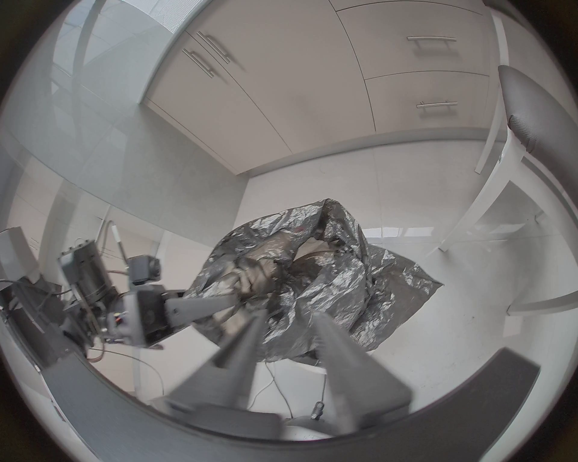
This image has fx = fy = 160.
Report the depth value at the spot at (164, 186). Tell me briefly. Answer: About 564 millimetres.
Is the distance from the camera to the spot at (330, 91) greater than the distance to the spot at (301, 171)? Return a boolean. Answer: false
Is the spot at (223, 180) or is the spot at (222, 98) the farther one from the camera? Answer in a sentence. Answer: The spot at (223, 180), it's more distant.
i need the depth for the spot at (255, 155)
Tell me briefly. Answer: Around 738 millimetres.
